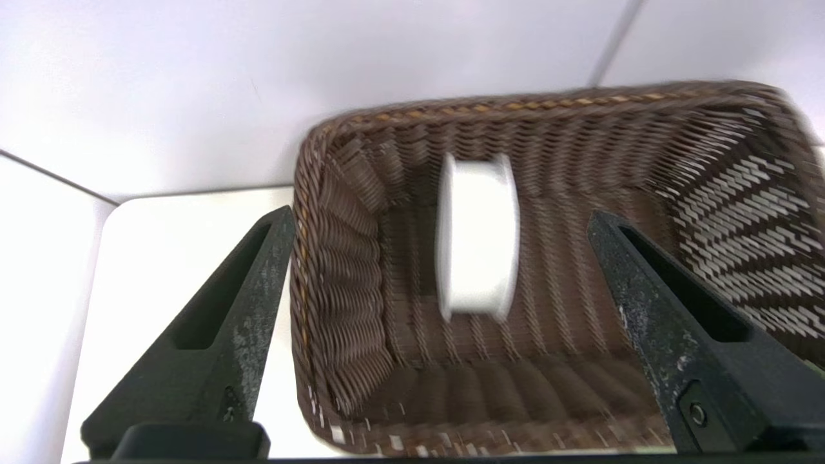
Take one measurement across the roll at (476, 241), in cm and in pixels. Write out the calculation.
Real span ≈ 9.3 cm
Endpoints: (473, 313), (481, 161)
Span in pixels = √((481 − 473)² + (313 − 161)²) = 152 px
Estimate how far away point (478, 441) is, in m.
0.208
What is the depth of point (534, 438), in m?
0.207
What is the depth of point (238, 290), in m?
0.089
